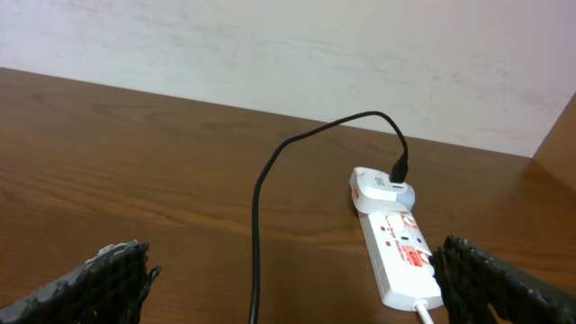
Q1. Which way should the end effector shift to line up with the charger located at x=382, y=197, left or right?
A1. Right, no doubt.

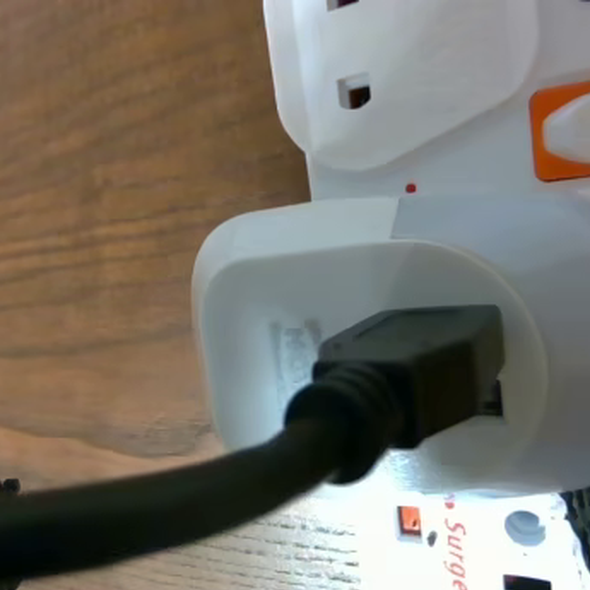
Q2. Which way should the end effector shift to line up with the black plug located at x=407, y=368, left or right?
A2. Right, no doubt.

